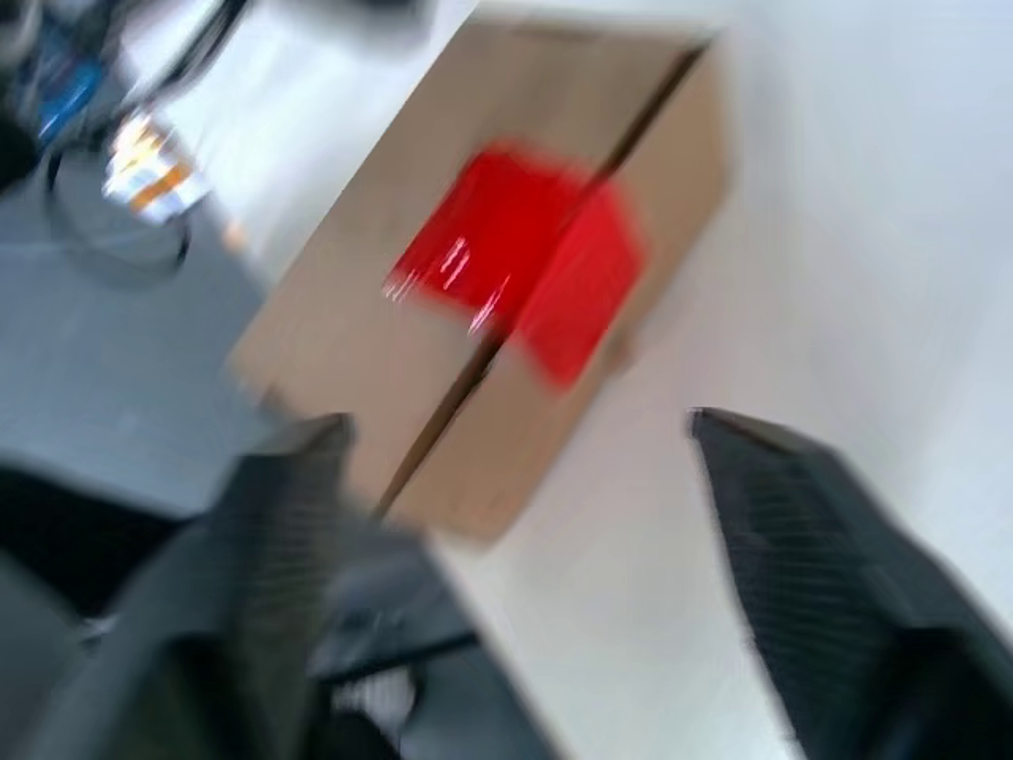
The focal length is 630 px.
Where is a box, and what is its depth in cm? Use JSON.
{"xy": [466, 426], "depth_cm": 15.6}
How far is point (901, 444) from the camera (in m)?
0.16
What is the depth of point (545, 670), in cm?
18.0
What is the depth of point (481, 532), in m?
0.19
